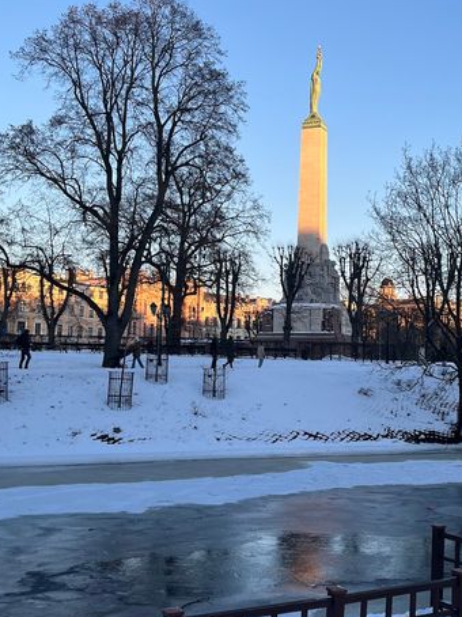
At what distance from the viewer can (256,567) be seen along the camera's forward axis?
1172 centimetres

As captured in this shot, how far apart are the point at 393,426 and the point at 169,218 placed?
13.4m

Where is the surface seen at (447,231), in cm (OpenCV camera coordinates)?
(922, -327, 3475)

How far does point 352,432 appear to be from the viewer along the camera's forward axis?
33.6m

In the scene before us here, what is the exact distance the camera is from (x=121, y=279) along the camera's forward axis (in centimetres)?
3829

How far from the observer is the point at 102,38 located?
35.5m

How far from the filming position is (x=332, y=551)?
12951 mm

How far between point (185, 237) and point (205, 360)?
8.03 metres

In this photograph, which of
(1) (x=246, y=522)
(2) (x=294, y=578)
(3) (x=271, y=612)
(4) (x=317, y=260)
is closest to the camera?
(3) (x=271, y=612)

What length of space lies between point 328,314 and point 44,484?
39.3 m

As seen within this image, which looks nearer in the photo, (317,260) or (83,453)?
(83,453)

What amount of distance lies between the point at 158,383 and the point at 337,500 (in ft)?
56.8

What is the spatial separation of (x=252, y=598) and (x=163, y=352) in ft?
115

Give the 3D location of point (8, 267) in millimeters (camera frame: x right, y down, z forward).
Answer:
(-9550, -1785, 36834)

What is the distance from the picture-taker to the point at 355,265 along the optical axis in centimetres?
7550

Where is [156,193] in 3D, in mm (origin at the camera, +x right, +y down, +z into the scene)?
(-3315, -5189, 38022)

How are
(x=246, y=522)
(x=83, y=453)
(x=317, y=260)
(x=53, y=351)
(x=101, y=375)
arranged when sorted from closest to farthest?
(x=246, y=522) < (x=83, y=453) < (x=101, y=375) < (x=53, y=351) < (x=317, y=260)

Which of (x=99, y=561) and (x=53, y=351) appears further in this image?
(x=53, y=351)

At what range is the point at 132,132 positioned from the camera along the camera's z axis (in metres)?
36.5

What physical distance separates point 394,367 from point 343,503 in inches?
856

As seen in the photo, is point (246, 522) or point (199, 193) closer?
point (246, 522)

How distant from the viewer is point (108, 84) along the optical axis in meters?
35.9

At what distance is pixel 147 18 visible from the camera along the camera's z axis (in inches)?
1407
